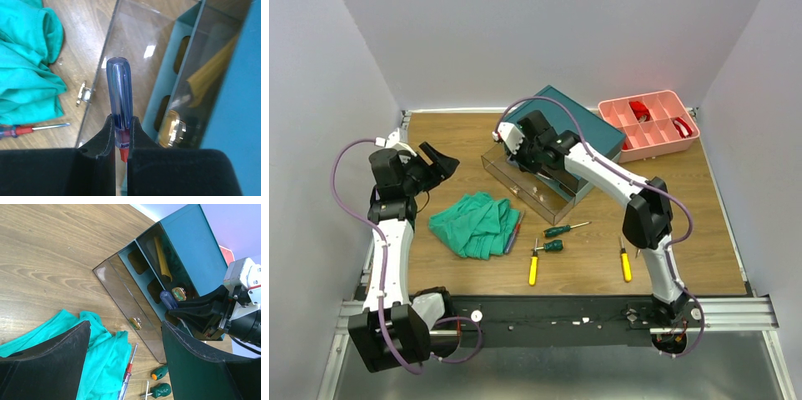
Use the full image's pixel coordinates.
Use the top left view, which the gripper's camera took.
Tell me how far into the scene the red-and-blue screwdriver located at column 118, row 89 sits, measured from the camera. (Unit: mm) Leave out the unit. 123
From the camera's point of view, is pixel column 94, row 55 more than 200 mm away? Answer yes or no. yes
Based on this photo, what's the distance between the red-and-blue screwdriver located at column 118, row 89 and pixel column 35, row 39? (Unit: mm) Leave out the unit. 167
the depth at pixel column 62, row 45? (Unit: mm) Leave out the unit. 248
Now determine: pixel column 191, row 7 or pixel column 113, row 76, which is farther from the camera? pixel column 191, row 7
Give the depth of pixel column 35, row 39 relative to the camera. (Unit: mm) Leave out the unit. 213
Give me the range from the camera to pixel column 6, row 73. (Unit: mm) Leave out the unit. 190
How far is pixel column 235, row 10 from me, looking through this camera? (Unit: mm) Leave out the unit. 187
